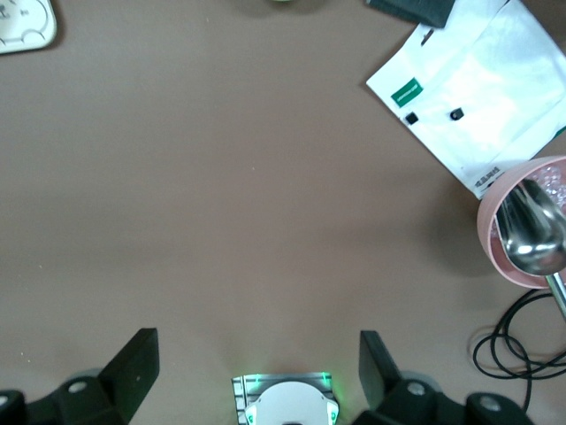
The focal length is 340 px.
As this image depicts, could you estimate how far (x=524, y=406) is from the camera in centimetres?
70.4

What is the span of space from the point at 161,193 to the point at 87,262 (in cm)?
18.9

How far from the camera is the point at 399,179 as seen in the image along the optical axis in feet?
1.777

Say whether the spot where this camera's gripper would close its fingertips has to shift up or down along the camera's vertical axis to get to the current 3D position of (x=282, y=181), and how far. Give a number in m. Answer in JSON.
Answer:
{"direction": "up", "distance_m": 0.112}

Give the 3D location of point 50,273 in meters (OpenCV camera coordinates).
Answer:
(-0.411, 0.104, 0.595)

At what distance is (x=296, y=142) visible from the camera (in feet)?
1.712

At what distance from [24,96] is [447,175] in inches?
25.59

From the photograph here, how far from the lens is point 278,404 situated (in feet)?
2.084

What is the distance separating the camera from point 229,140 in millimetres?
521

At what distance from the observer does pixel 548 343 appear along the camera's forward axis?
65.2 cm

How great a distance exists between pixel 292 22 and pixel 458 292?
1.725 ft

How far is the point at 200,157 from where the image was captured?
529mm

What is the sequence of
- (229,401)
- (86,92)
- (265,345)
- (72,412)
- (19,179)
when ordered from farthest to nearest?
(229,401) → (265,345) → (19,179) → (86,92) → (72,412)

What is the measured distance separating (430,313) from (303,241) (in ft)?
0.914

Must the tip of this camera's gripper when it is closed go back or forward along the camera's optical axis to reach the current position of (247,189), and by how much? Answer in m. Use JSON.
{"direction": "forward", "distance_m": 0.383}

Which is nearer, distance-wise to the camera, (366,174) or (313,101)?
(313,101)

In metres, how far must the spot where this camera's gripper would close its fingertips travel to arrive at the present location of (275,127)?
0.399

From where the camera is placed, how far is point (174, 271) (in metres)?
0.596

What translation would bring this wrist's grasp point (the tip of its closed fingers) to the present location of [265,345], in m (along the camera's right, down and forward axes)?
(-0.027, 0.191, 0.487)

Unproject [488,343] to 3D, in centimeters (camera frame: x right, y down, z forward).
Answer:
(38.9, 24.7, 64.9)

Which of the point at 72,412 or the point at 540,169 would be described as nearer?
the point at 72,412

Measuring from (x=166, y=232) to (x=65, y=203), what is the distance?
0.546ft

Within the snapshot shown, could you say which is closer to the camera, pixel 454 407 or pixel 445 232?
pixel 454 407

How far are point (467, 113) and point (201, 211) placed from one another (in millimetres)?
433

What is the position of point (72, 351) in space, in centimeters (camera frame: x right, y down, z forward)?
(-41.1, 26.6, 65.4)

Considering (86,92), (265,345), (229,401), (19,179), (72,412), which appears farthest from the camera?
(229,401)

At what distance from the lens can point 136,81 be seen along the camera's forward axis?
492mm
